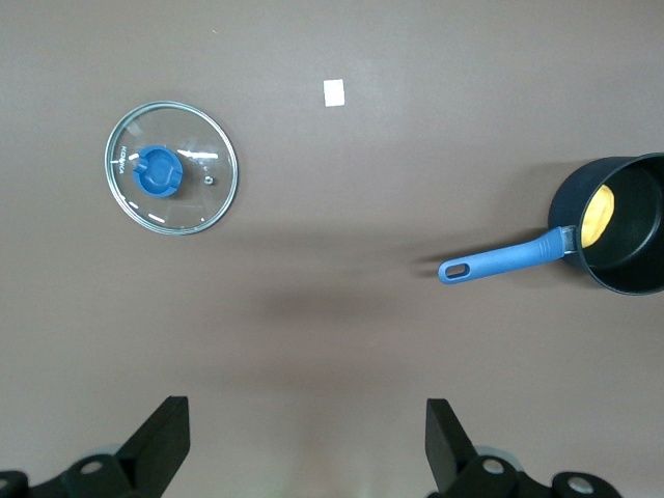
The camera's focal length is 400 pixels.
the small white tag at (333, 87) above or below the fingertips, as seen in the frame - above
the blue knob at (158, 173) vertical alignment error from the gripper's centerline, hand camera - up 5.1 inches
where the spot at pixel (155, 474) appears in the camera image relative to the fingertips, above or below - below
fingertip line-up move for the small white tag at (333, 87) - right 0.3 inches / up 9.5 inches
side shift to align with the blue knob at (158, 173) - left 8.1 inches
